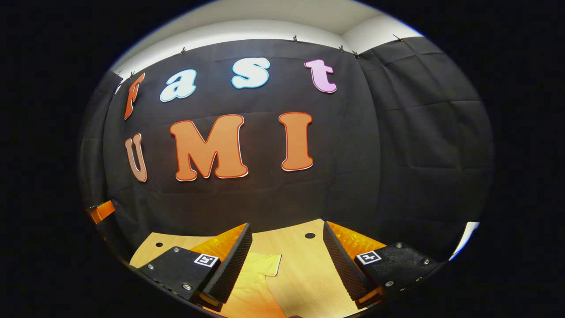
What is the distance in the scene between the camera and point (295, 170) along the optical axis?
25.82 inches

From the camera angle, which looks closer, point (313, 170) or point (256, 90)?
point (256, 90)

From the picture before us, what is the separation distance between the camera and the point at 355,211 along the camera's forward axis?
29.65 inches

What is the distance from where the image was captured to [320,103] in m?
0.644

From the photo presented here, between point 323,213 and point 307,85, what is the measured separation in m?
0.798

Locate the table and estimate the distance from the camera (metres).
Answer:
(300, 269), 0.364 metres

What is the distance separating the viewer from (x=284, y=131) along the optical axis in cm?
61.3

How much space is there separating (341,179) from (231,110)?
0.677 m

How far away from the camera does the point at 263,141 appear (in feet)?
1.954

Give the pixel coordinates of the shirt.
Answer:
(260, 271)

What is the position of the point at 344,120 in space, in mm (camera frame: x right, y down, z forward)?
(336, -262, 691)

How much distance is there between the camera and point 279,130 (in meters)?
0.608

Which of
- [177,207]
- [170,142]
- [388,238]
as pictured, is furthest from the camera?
[388,238]

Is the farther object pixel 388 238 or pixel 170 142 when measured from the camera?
pixel 388 238

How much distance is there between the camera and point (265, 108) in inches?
22.71

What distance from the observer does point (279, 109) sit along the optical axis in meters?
0.593

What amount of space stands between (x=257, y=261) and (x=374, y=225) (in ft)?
2.479

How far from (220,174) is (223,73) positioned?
1.781ft

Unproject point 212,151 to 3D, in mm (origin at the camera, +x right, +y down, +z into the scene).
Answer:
(-295, -52, 536)
